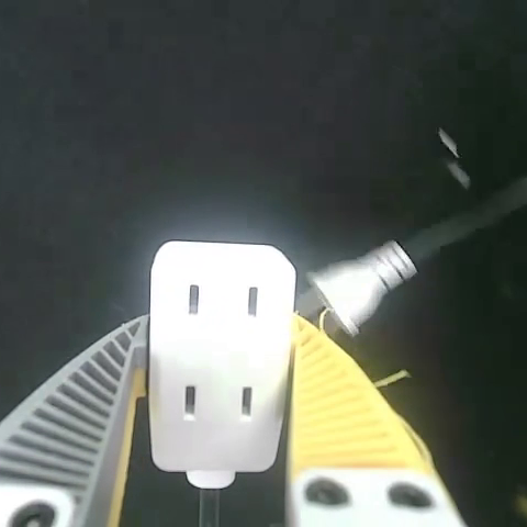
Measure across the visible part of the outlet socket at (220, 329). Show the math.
True size ≈ 6.3 cm
Edge pixels: (211, 489), (225, 243)
Size in the image = sqrt((225 - 211)^2 + (489 - 243)^2) = 246 px
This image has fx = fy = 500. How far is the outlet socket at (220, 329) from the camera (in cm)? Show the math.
Depth = focal length * true size / size in the image = 500 * 6.3 / 246 = 12.8 cm
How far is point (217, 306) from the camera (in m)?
0.12
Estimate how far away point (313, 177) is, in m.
0.19
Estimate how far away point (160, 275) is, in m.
0.11
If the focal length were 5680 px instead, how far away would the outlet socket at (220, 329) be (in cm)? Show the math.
Depth = focal length * true size / size in the image = 5680 * 6.3 / 246 = 145.5 cm
